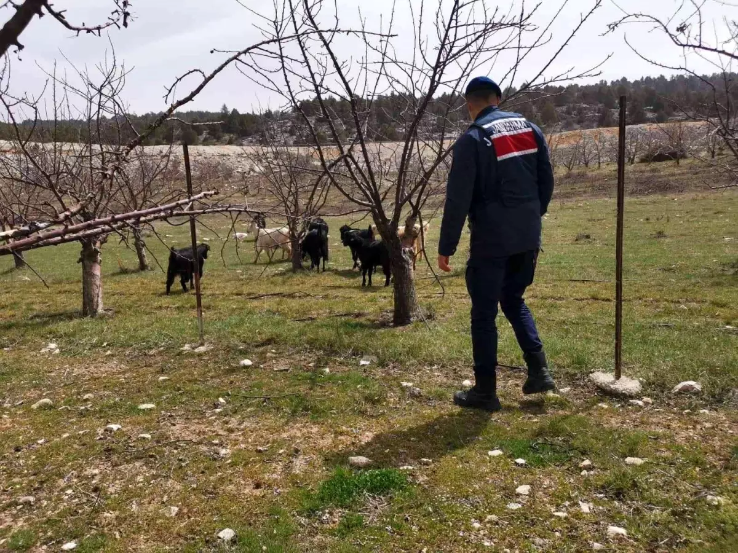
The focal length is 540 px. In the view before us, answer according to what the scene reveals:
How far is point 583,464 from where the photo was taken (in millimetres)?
3275

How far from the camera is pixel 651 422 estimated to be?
3.81 m

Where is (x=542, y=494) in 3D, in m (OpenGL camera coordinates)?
(0.97, -1.22, -3.01)

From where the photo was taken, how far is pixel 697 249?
12.9 meters

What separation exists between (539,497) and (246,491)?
169cm

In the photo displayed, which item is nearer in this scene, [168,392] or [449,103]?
[168,392]

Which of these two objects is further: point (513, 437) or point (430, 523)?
point (513, 437)

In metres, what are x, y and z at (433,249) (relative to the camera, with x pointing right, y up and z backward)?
(2.09, 0.89, -17.52)

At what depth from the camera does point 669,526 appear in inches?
104

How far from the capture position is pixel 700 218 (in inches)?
720

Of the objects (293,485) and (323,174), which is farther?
(323,174)

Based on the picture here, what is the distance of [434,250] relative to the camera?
17156 mm

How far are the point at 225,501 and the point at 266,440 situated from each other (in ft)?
2.55

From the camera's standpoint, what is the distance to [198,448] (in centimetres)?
382

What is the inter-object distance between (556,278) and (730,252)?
4648mm

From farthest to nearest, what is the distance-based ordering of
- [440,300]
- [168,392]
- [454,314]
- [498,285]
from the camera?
[440,300] > [454,314] > [168,392] > [498,285]

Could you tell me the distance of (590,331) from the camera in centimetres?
621

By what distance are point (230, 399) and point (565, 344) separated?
336cm

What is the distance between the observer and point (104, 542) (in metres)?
2.80

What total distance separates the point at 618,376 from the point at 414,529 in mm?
2565

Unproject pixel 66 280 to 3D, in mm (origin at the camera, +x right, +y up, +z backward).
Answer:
(-7489, -99, -13352)

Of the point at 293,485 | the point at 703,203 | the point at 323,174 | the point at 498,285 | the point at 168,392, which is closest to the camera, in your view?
the point at 293,485

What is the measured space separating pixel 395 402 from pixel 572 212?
2260 centimetres
